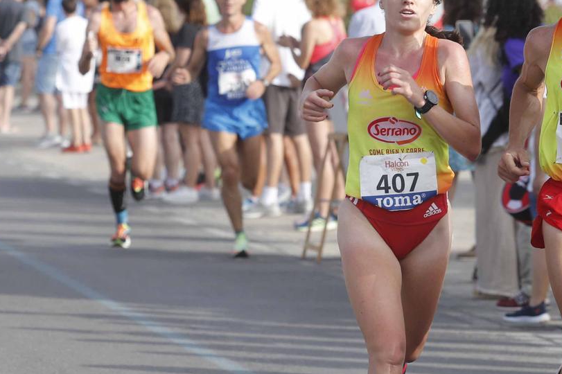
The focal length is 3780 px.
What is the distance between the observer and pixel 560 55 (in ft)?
41.8

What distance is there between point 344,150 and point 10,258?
350 centimetres

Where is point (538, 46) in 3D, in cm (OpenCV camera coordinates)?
(88, -49, 1299)

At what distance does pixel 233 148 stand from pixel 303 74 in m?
3.51

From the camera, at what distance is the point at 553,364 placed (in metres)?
19.4

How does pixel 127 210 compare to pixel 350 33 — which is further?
pixel 127 210

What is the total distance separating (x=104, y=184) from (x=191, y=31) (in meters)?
5.47

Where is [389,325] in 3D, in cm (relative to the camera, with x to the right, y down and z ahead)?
(36, 46, 1269)

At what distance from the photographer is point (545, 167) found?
12781mm

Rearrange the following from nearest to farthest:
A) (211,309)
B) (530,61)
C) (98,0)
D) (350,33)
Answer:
(530,61)
(211,309)
(350,33)
(98,0)

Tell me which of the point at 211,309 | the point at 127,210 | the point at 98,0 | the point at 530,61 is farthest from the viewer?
the point at 98,0

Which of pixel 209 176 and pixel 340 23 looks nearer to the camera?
pixel 340 23

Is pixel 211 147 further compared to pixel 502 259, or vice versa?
pixel 211 147

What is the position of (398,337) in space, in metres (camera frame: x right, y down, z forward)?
(0.40, 0.51, 12.72)

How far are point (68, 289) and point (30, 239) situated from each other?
5.36 meters

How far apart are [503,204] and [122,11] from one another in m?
8.45

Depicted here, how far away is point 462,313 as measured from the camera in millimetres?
22950

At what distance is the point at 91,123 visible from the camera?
47049mm

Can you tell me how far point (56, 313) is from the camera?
21926 millimetres

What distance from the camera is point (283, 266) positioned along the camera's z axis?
1059 inches

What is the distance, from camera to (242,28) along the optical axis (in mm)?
27443

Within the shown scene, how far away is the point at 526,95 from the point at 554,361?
6501 millimetres

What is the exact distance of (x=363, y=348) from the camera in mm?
20097
